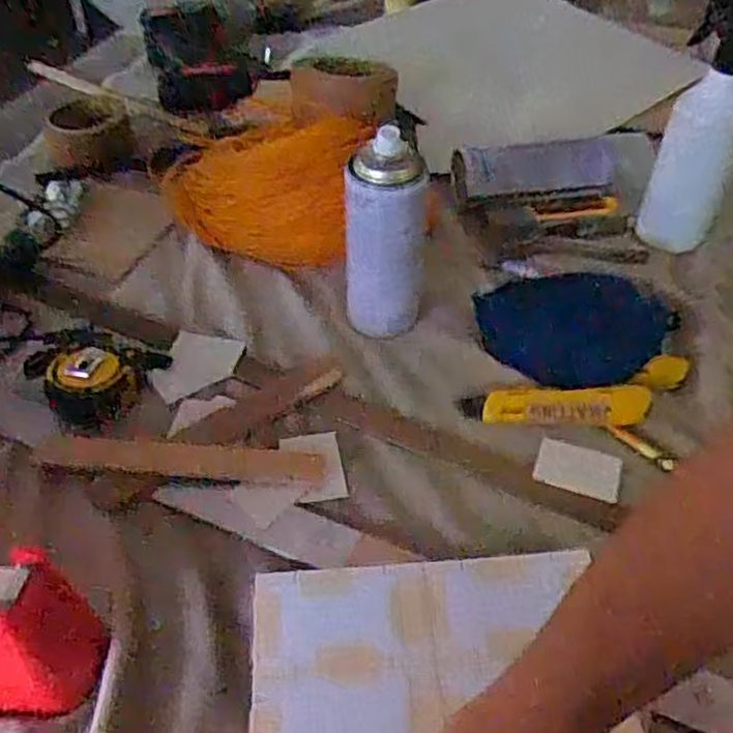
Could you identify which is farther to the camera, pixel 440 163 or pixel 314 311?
pixel 440 163

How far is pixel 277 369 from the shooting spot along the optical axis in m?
0.651

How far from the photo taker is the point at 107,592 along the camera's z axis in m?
0.489

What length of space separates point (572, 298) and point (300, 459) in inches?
12.16

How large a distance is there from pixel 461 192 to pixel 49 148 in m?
0.472

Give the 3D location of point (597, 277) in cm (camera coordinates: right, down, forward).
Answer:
(22.2, -8.5, 72.6)

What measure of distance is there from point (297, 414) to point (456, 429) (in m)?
0.127

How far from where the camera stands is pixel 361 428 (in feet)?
1.973

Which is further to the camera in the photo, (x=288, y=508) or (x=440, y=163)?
(x=440, y=163)

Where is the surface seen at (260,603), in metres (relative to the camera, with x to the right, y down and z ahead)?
(-0.069, 0.153, 0.488)

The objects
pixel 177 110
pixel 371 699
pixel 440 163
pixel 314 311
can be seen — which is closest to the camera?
pixel 371 699

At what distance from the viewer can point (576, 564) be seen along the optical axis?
0.501m

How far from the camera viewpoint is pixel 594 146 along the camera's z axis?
81.0 cm

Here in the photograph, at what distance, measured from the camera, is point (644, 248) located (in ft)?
2.519

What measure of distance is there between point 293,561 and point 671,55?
2.983 feet

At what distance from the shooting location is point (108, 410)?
0.587 m

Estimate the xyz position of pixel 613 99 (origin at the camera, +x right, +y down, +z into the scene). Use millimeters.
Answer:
(365, -394, 1117)

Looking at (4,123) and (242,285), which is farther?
(4,123)

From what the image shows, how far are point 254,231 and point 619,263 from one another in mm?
363

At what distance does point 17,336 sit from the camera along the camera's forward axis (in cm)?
64.8

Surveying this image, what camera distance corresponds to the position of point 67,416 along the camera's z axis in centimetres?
58.2

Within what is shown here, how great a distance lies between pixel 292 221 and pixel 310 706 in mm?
433

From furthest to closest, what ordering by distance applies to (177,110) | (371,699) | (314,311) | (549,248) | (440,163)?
(440,163) > (177,110) > (549,248) > (314,311) > (371,699)
